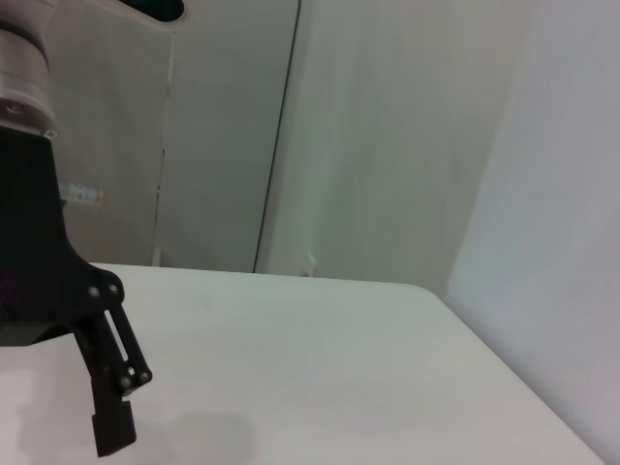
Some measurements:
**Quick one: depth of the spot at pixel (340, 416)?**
It's 511 mm away.

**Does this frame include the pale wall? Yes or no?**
yes

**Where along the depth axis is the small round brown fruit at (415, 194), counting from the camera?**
I can't find the small round brown fruit in this picture.

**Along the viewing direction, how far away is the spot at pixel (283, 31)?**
Roughly 1625 mm from the viewpoint.

